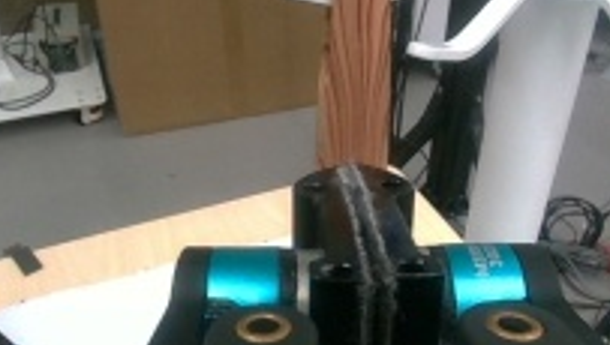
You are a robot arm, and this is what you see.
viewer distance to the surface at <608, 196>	1.81 m
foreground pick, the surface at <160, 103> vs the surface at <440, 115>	the surface at <440, 115>
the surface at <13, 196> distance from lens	1.78 m
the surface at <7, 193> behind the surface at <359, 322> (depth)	1.71 m
